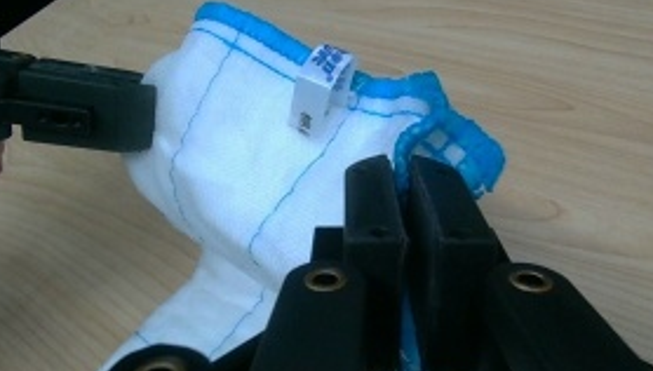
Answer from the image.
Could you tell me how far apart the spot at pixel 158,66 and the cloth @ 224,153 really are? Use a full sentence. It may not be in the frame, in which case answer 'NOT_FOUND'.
The estimated distance from the cloth @ 224,153 to the spot at pixel 158,66 is 4.7 centimetres.
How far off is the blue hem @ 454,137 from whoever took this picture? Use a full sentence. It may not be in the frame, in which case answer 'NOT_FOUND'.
Looking through the camera, the blue hem @ 454,137 is about 11.2 centimetres away.
